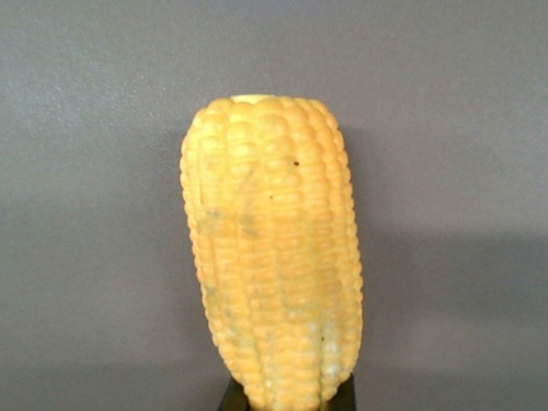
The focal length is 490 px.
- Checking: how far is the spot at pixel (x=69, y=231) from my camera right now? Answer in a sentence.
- It's roughly 179 millimetres from the lens.
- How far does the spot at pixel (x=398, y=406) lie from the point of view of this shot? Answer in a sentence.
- I'd say 175 millimetres.
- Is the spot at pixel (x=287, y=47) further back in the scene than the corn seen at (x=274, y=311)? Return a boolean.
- True
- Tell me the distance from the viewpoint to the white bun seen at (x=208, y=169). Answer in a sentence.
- No white bun in view, so I can't say.
